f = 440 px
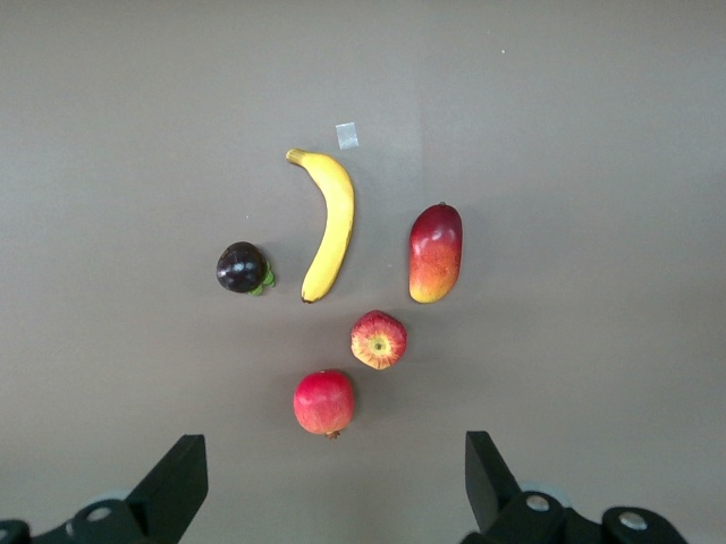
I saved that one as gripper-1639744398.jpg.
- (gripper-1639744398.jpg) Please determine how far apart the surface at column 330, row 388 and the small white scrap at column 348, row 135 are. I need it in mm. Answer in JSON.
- {"estimate_mm": 317}
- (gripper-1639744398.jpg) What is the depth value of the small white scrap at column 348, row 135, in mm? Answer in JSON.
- {"estimate_mm": 549}
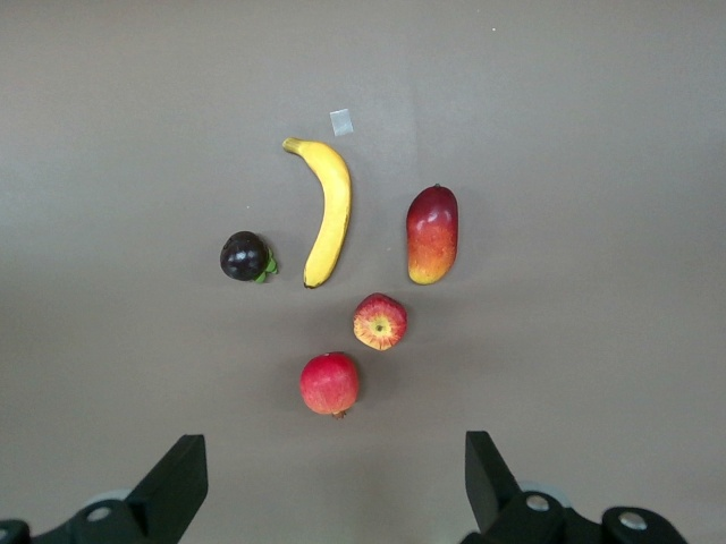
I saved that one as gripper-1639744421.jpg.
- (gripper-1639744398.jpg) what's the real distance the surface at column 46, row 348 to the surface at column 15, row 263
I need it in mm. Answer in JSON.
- {"estimate_mm": 120}
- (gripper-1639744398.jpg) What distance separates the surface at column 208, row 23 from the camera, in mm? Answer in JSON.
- {"estimate_mm": 529}
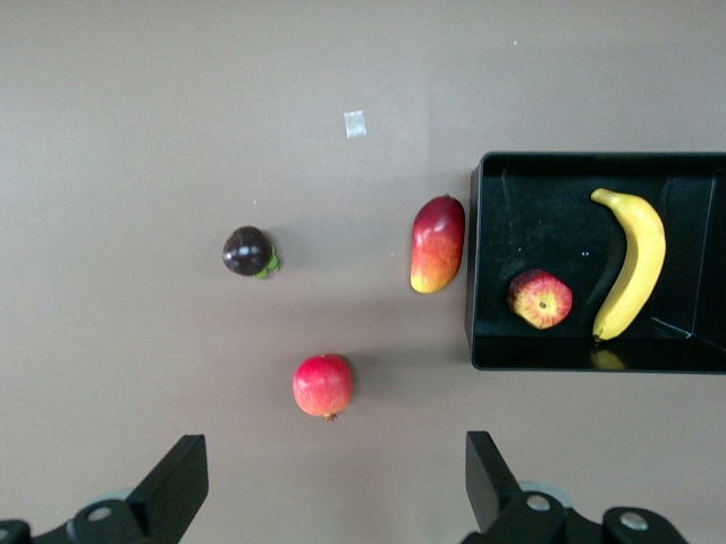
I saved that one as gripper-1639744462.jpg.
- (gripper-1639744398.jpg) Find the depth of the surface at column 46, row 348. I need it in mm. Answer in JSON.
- {"estimate_mm": 592}
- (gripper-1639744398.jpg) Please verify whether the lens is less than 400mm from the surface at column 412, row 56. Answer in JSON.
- {"estimate": false}
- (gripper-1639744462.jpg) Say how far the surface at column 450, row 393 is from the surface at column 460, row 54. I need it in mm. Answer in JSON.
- {"estimate_mm": 441}
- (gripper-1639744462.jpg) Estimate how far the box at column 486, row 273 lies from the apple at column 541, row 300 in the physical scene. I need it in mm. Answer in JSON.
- {"estimate_mm": 84}
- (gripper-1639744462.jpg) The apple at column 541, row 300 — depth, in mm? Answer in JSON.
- {"estimate_mm": 517}
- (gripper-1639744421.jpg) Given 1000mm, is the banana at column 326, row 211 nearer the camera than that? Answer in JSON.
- {"estimate": true}
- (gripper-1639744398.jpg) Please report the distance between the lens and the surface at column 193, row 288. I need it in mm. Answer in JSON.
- {"estimate_mm": 579}
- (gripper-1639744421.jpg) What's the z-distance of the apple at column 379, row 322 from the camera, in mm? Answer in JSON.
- {"estimate_mm": 541}
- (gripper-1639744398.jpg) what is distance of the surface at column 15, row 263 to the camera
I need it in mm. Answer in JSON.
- {"estimate_mm": 574}
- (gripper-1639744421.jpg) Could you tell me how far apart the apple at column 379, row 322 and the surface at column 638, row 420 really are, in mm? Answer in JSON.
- {"estimate_mm": 400}
